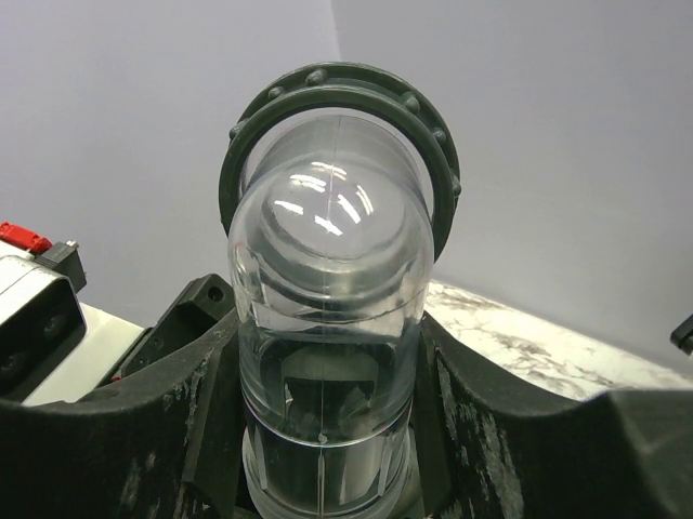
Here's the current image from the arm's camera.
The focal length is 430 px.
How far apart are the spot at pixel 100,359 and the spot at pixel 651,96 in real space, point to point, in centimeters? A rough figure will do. 64
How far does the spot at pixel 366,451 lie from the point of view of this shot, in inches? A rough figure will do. 4
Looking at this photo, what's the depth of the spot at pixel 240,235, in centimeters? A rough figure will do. 9
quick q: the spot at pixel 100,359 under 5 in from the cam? no
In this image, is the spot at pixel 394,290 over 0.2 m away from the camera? no
